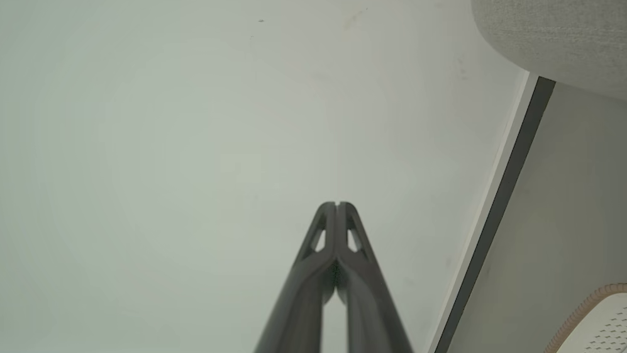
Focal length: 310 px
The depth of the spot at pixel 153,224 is 29.4 inches.
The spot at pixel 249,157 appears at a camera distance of 26.3 inches.
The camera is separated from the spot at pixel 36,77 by 23.5 inches.
